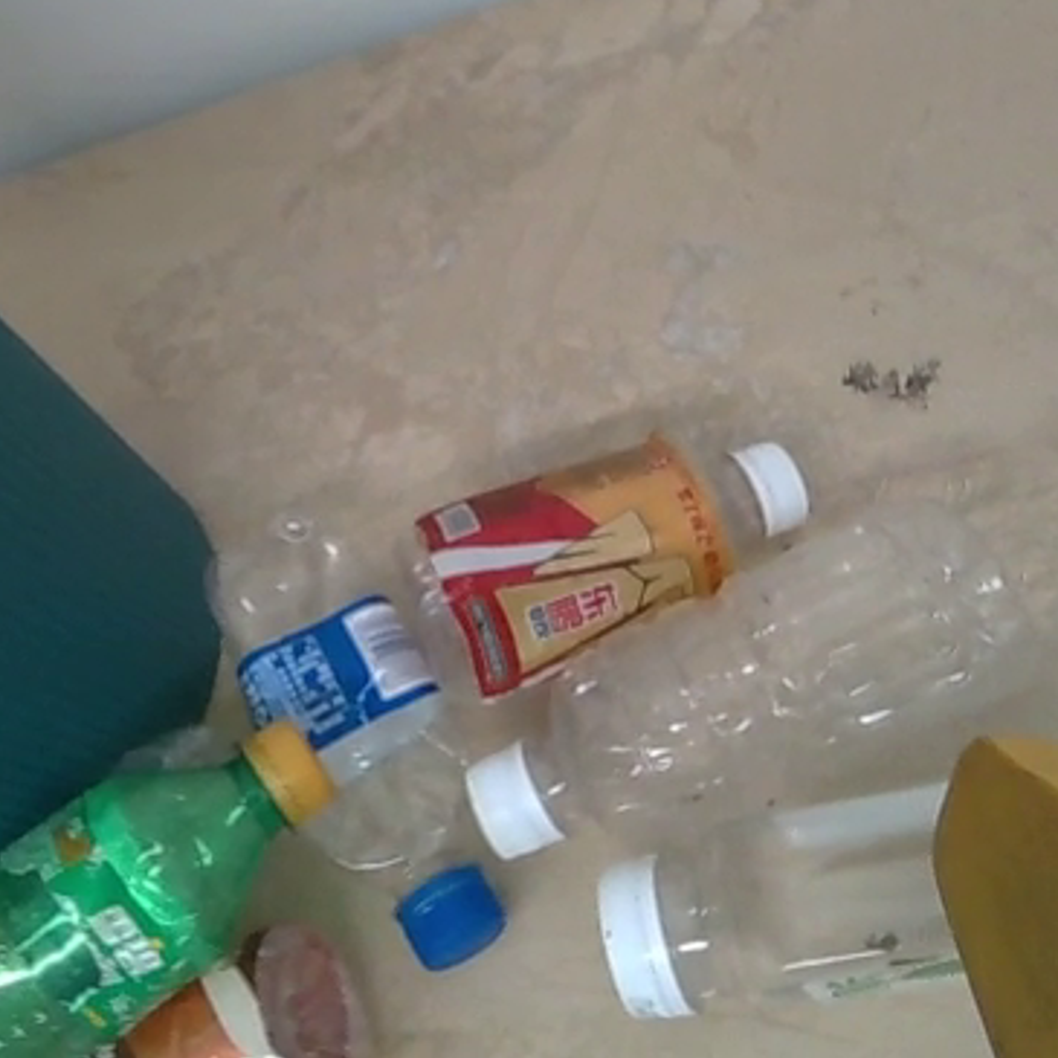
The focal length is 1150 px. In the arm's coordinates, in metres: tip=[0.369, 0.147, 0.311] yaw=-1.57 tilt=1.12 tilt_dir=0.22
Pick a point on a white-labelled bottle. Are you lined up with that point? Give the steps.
White-labelled bottle: at (810, 905)
Spot straight below the gripper: (811, 1056)
Offset right in the picture ≈ 0.012 m
Offset up in the picture ≈ 0.028 m
Picture right, in the arm's axes = (cos(yaw), sin(yaw)) = (cos(-1.57), sin(-1.57)) = (0.001, -1.000)
Picture up, in the arm's axes = (-sin(yaw), cos(yaw)) = (1.000, 0.001)
Move = offset right × picture right + offset up × picture up = 0.012 × (0.001, -1.000) + 0.028 × (1.000, 0.001) = (0.028, -0.012) m
Goal = tip + move = (0.369, 0.147) + (0.028, -0.012) = (0.397, 0.135) m
Length of the move = √(0.028² + (-0.012)²) = 0.030 m
Lined up (within 0.02 m)? 0.030 ≥ 0.02, so no
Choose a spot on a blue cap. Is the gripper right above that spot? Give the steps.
Blue cap: at (447, 920)
Spot straight below the gripper: (811, 1056)
Offset right in the picture ≈ -0.095 m
Offset up in the picture ≈ 0.036 m
Picture right, in the arm's axes = (cos(yaw), sin(yaw)) = (cos(-1.57), sin(-1.57)) = (0.001, -1.000)
Picture up, in the arm's axes = (-sin(yaw), cos(yaw)) = (1.000, 0.001)
Move = offset right × picture right + offset up × picture up = -0.095 × (0.001, -1.000) + 0.036 × (1.000, 0.001) = (0.036, 0.095) m
Goal = tip + move = (0.369, 0.147) + (0.036, 0.095) = (0.405, 0.242) m
Length of the move = √(0.036² + 0.095²) = 0.102 m
Lined up (within 0.02 m)? 0.102 ≥ 0.02, so no
